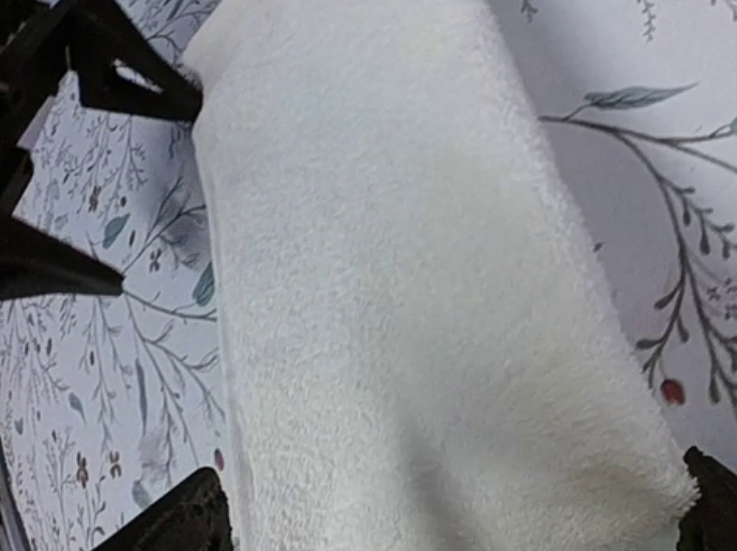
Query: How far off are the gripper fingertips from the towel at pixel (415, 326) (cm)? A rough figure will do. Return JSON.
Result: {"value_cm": 5}
